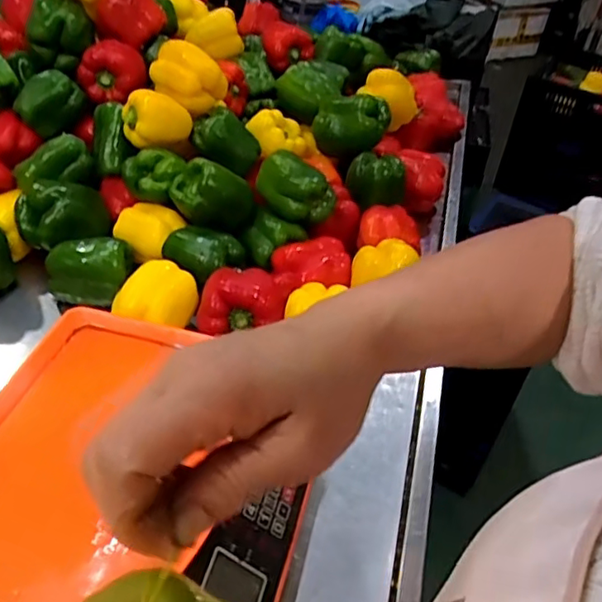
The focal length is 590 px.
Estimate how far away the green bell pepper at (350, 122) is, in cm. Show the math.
Opposite edges: (311, 124), (389, 124)
True size ~ 12.2 cm
Apparent size = 389 - 311 = 78 px
Distance from the camera = focal length * true size / apparent size = 590 * 12.2 / 78 = 92.3 cm
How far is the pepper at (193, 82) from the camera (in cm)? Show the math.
Opposite edges: (158, 52), (224, 98)
True size ~ 11.9 cm
Apparent size = sqrt((224 - 158)**2 + (98 - 52)**2) = 80 px
Distance from the camera = focal length * true size / apparent size = 590 * 11.9 / 80 = 87.8 cm
